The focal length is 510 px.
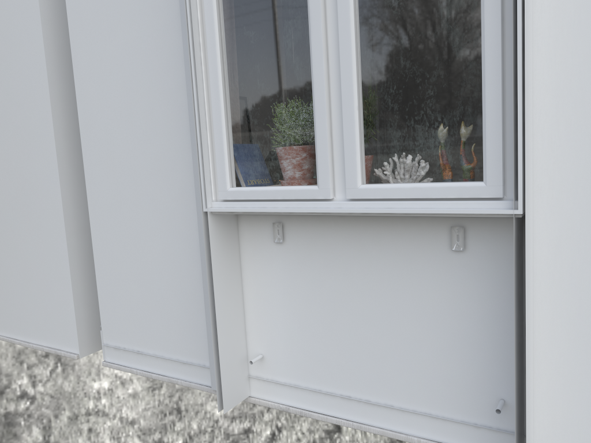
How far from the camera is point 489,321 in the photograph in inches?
62.0

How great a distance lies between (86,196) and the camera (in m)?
2.73

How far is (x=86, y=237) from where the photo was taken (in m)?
2.74

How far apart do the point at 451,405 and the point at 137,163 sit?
1.61 metres

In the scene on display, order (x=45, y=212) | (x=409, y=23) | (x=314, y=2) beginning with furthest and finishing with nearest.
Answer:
(x=45, y=212) → (x=314, y=2) → (x=409, y=23)

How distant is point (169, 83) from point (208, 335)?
1.07 m

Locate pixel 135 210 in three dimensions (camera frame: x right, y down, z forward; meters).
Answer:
(-0.73, -0.04, 2.33)

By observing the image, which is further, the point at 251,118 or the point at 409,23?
the point at 251,118

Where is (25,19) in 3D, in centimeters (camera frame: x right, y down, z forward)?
(-135, -100, 256)

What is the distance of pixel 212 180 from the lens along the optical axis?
6.24 feet

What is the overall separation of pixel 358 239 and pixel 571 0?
92cm

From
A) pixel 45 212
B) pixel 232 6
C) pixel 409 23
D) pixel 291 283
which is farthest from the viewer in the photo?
pixel 45 212

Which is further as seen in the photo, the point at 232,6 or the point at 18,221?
the point at 18,221

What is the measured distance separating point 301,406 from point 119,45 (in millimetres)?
1712

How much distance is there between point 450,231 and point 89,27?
1834 millimetres

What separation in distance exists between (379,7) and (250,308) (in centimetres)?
121

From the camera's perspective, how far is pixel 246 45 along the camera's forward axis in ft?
5.78

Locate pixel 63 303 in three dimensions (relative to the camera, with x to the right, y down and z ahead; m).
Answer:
(-1.24, 0.45, 2.72)

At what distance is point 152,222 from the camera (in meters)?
2.29

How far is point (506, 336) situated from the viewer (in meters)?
1.55

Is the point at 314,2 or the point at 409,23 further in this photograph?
the point at 314,2

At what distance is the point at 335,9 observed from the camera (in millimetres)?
1575

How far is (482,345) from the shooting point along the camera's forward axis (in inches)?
62.8
